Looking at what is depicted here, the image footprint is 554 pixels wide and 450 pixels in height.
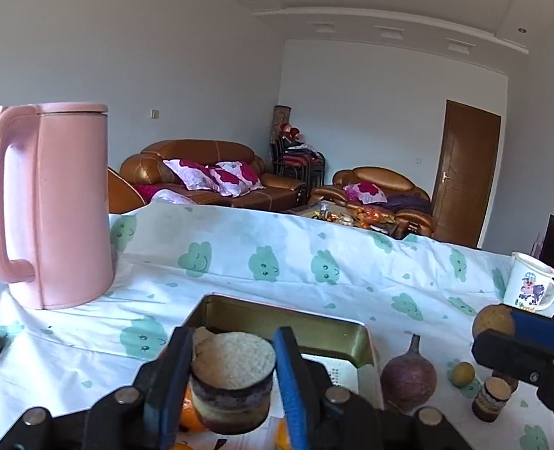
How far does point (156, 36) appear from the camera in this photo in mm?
2453

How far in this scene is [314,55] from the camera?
174.74 inches

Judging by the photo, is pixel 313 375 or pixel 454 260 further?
pixel 454 260

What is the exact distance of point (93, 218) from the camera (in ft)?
0.95

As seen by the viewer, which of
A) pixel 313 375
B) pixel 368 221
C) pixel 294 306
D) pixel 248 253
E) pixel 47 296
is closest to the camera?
pixel 313 375

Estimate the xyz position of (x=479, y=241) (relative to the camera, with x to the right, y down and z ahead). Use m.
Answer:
(2.992, 0.151, 3.857)

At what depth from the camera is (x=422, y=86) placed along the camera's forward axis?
3873 mm

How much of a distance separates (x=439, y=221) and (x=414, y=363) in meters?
4.47

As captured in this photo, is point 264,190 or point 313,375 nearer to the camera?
point 313,375

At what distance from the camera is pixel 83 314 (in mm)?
261

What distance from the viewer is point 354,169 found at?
4243 mm

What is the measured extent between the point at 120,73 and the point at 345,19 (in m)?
2.93

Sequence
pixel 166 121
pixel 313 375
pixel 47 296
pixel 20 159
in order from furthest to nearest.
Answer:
pixel 166 121 > pixel 47 296 > pixel 20 159 > pixel 313 375

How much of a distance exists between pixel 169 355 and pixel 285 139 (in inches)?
177.64

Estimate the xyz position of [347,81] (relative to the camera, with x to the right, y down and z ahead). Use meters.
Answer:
(1.122, -2.182, 4.317)

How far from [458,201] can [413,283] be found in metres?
4.23

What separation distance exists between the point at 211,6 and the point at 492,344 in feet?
13.03

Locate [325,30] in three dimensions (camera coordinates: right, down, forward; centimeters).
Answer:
(80.8, -289.1, 395.7)

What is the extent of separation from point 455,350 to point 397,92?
4565 millimetres

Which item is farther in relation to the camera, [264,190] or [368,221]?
[264,190]

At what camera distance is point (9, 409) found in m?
0.13

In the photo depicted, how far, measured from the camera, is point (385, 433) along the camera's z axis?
2.50 inches

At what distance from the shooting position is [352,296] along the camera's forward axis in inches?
16.15
